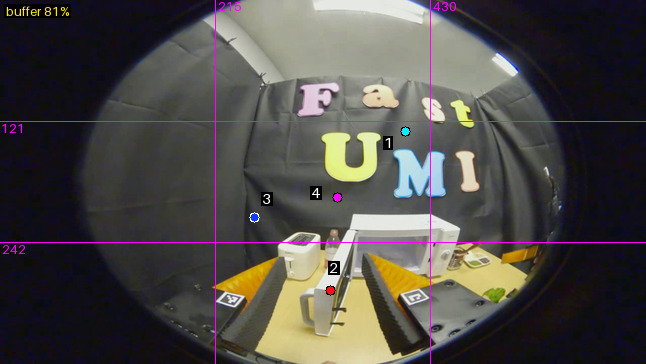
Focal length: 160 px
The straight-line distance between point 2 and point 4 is 72.2 cm.
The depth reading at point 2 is 20.7 cm.
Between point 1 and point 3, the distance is 117.2 cm.
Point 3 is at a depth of 95.5 cm.
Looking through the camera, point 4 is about 91.7 cm away.
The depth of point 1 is 90.4 cm.
